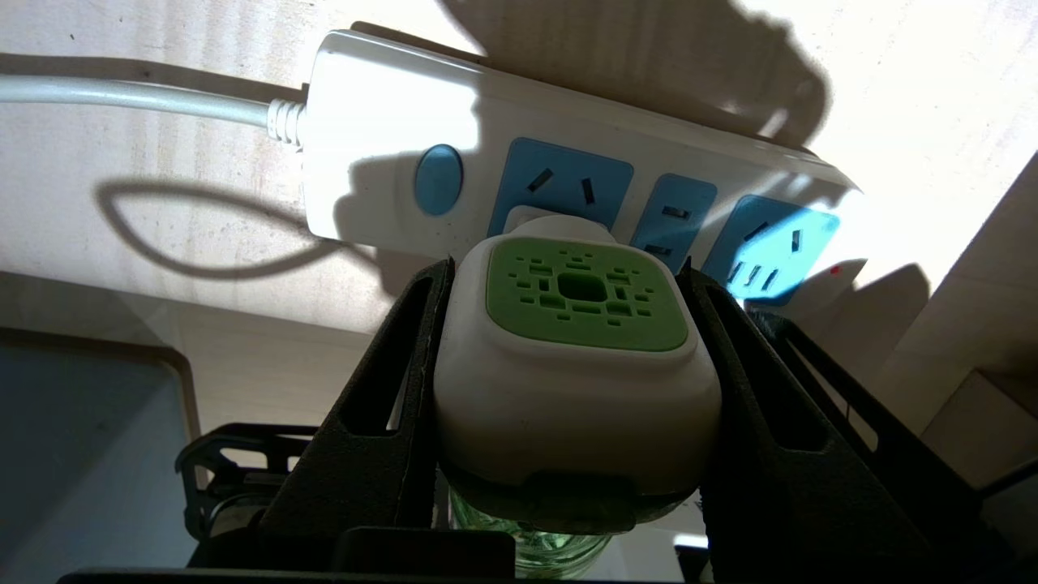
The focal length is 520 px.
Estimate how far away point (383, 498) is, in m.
0.065
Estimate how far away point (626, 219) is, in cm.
14.8
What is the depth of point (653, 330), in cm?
8.3
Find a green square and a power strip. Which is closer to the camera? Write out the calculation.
Green square: at (574, 293), depth ≈ 9.3 cm
Power strip: at (448, 143), depth ≈ 13.6 cm
Compare the depths: 9.3 < 13.6
Answer: green square
